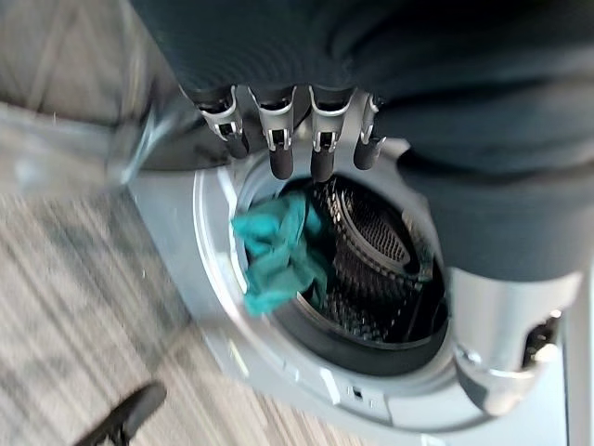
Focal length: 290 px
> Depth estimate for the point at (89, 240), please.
50.6 centimetres
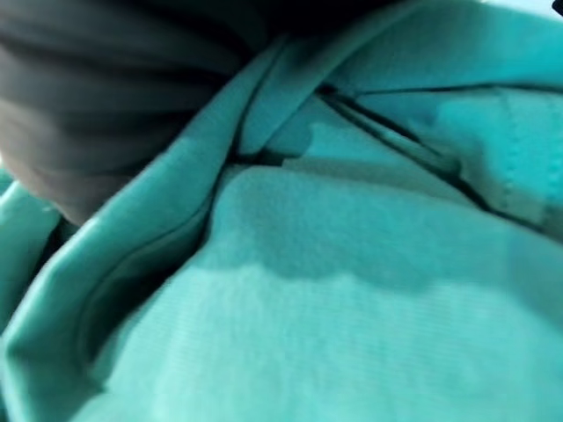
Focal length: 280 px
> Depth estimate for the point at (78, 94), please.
6.5 centimetres
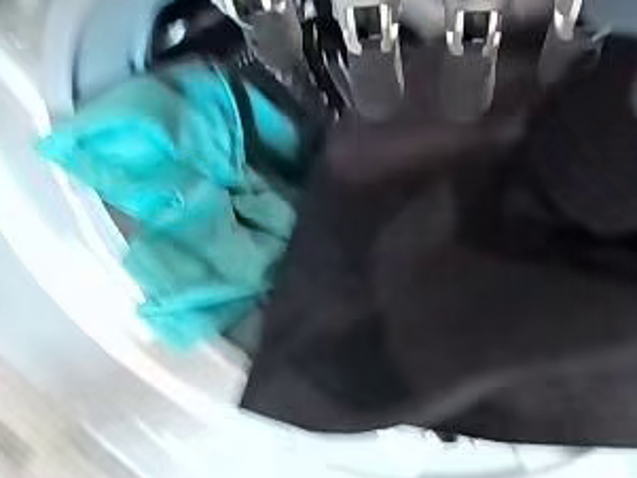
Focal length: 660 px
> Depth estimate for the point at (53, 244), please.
48.5 centimetres
